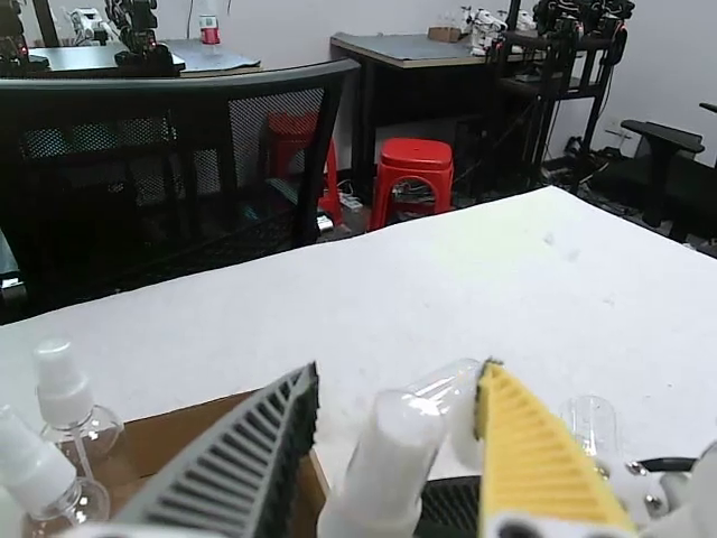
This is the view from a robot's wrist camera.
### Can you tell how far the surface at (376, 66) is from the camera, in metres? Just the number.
2.122

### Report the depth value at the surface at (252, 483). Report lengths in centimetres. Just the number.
8.7

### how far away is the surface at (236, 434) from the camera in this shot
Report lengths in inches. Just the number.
3.8

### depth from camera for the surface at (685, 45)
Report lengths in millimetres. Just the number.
2183

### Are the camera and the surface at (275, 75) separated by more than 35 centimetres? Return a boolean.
True

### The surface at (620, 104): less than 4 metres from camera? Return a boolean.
True

